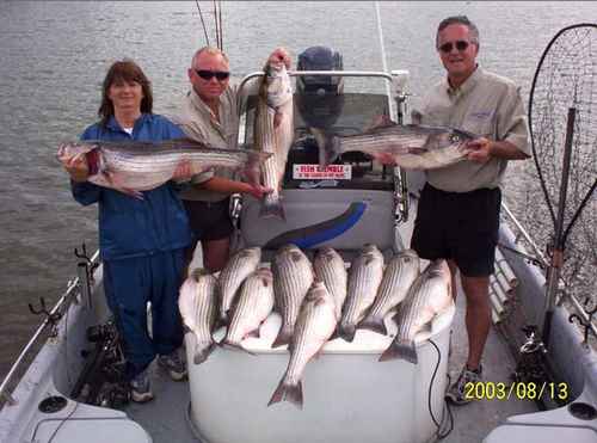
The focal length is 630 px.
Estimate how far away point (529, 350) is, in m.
4.031
